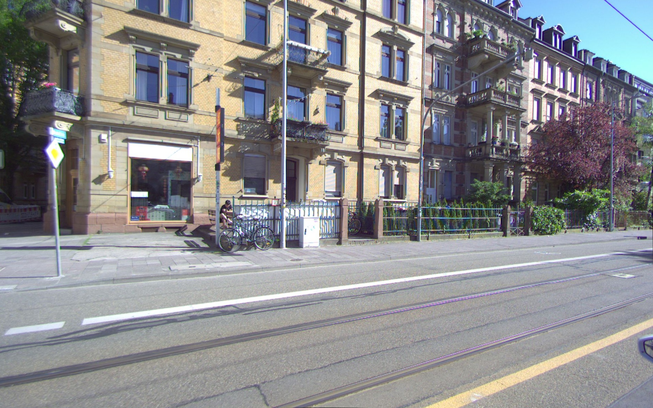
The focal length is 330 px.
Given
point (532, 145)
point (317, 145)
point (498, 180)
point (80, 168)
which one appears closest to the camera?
point (80, 168)

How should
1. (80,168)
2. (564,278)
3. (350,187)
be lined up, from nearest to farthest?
1. (564,278)
2. (80,168)
3. (350,187)

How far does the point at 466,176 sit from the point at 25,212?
3244 cm

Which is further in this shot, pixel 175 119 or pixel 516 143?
pixel 516 143

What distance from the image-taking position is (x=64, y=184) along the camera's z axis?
1416 cm

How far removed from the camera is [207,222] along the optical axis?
15.3 m

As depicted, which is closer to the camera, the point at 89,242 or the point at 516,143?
the point at 89,242

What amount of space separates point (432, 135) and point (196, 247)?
729 inches

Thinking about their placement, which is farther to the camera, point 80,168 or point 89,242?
point 80,168

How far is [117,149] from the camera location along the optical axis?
13.6m

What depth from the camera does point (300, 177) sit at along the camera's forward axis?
1879 cm

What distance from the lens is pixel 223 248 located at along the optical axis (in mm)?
9891

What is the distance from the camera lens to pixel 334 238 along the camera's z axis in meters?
12.1

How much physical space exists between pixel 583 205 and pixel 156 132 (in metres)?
24.9

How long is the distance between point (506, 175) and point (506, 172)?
16.2 inches

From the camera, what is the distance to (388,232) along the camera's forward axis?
13.5m

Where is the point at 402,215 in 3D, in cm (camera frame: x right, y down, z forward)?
(321, 37, 1454)

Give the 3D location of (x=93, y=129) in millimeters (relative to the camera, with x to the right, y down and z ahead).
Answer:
(-9272, -2908, 13186)

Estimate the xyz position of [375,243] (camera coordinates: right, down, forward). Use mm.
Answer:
(1676, 1284, 12054)

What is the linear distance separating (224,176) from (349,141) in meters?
7.55

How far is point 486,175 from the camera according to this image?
909 inches

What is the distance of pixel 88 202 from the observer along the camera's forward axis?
517 inches

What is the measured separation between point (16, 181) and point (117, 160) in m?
28.3
